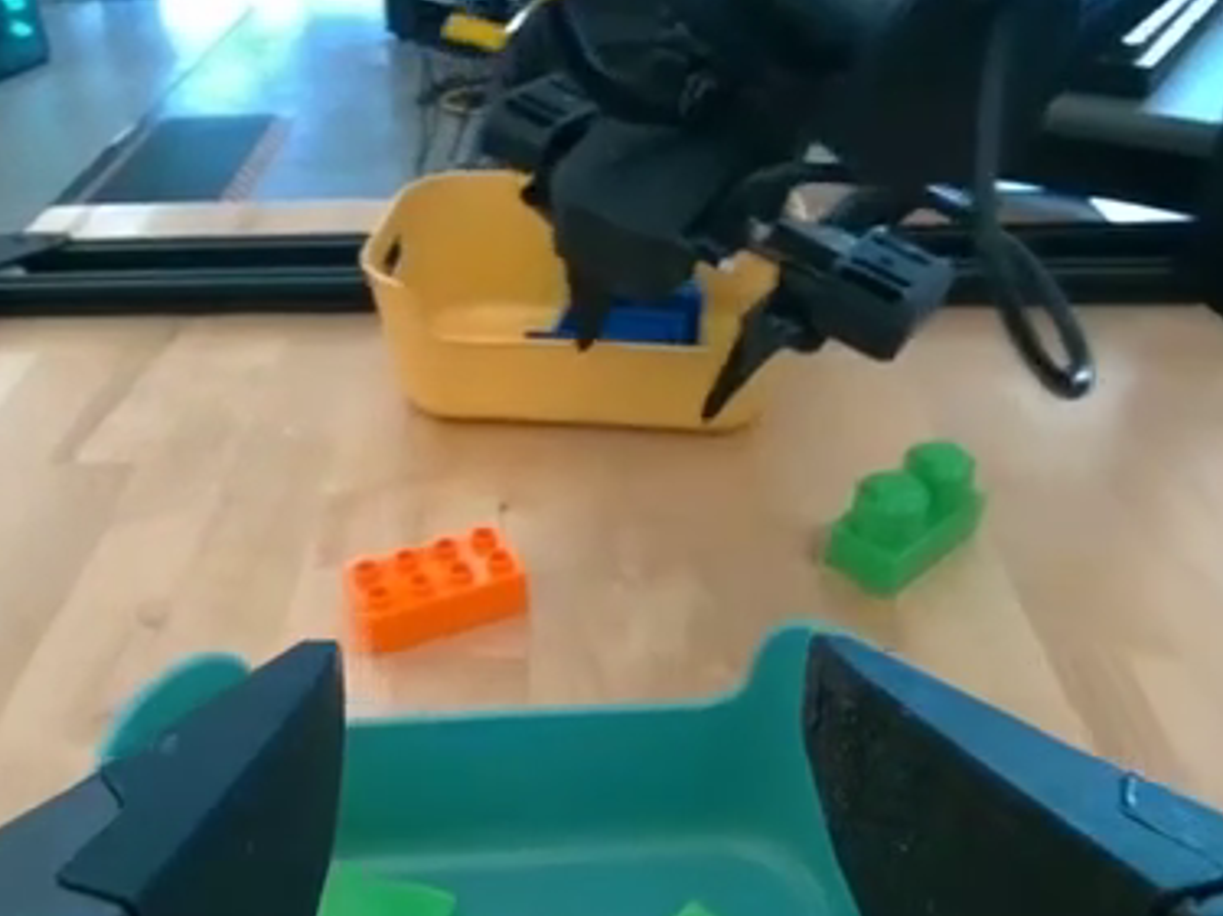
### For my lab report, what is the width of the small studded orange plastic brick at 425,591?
about 34 millimetres

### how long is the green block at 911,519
about 66 millimetres

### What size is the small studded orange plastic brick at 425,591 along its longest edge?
about 67 millimetres

